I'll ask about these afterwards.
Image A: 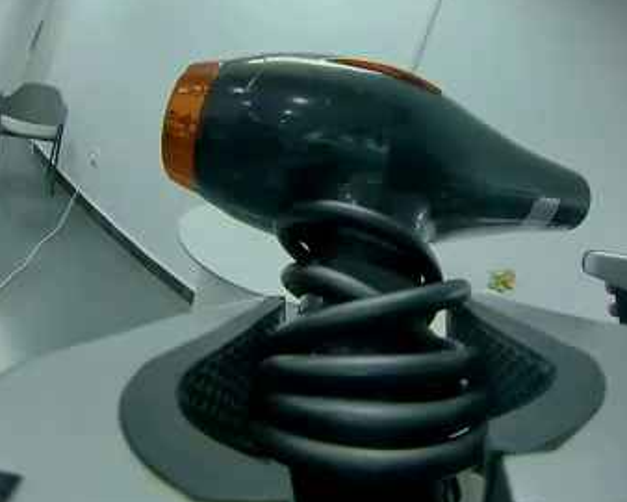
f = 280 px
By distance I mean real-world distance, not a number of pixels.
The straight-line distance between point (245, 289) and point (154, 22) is 174 cm.
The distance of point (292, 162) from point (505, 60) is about 120 cm.
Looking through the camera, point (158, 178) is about 147 cm away.
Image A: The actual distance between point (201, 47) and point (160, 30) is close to 40 cm.
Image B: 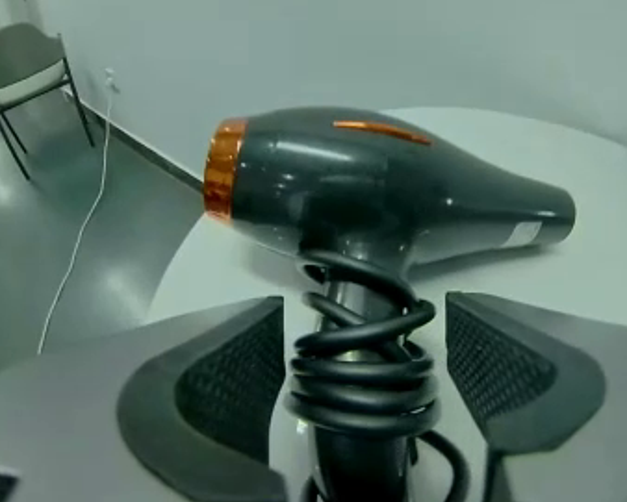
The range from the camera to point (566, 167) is 25 cm.
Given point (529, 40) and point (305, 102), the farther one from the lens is point (305, 102).
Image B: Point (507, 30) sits 27 cm from the camera.
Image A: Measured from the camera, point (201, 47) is 118 cm away.
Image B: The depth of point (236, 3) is 48 cm.
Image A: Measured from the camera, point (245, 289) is 63 cm away.
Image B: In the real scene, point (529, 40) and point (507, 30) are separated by 4 cm, point to point.
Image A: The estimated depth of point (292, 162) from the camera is 10 cm.
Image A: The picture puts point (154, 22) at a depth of 125 cm.
